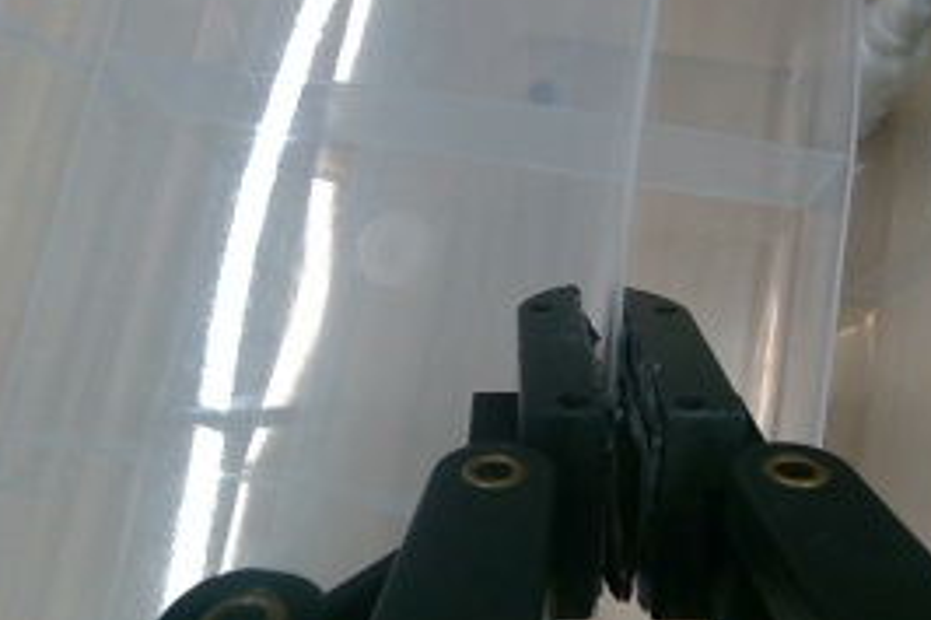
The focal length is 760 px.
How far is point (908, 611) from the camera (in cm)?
5.8
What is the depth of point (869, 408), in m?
0.293
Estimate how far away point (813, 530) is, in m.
0.067
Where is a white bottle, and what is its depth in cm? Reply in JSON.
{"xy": [901, 15], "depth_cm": 23.9}
